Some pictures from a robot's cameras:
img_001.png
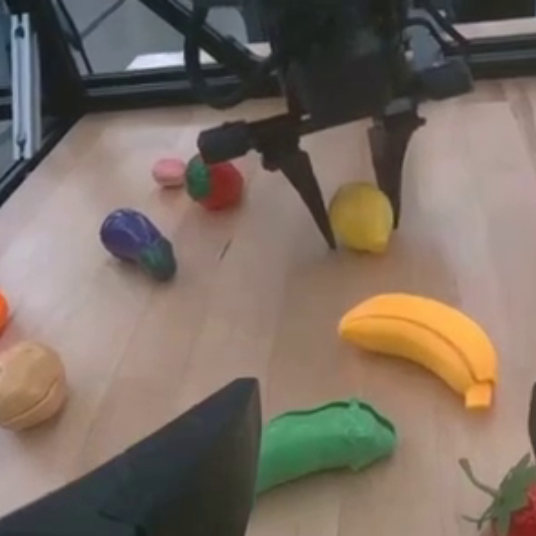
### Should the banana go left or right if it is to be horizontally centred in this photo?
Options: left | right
left

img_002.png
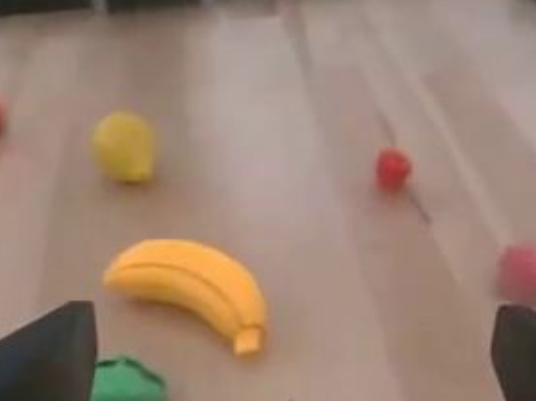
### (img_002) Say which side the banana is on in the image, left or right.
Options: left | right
left

